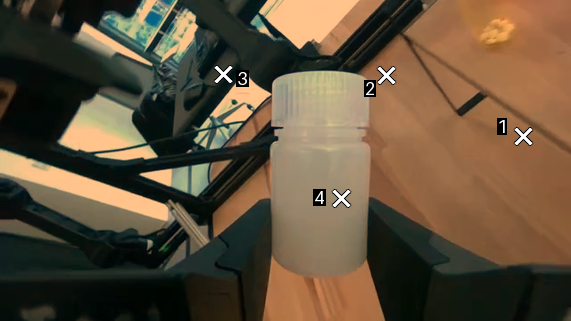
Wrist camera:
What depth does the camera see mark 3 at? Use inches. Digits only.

34.0

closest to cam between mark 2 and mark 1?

mark 1

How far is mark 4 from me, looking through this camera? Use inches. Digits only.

3.5

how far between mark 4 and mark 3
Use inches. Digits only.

33.4

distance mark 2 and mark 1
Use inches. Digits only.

8.8

